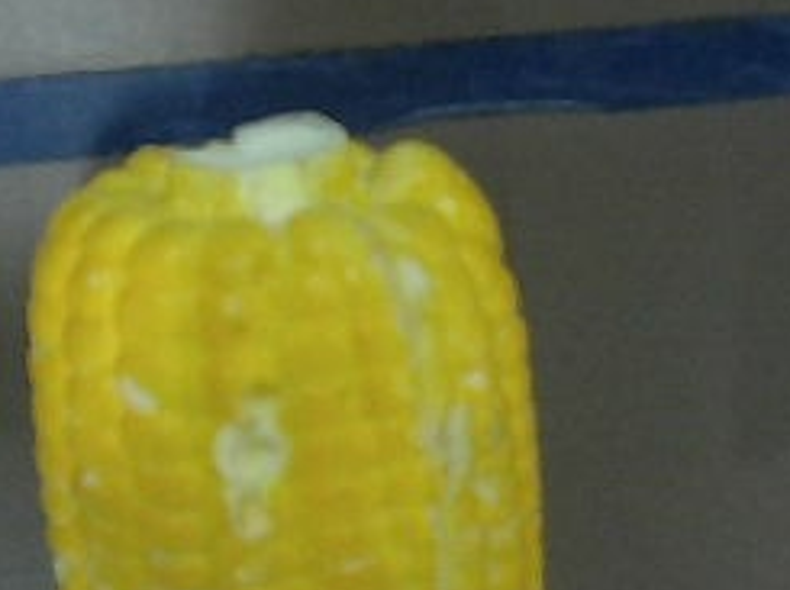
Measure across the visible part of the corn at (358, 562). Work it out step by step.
Actual span ≈ 4.5 cm
Endpoints: (60, 586), (539, 549)
Apparent span = √((539 − 60)² + (586 − 549)²) = 480 px
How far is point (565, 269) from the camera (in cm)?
16.9
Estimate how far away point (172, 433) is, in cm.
12.8
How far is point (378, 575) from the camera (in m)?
0.131
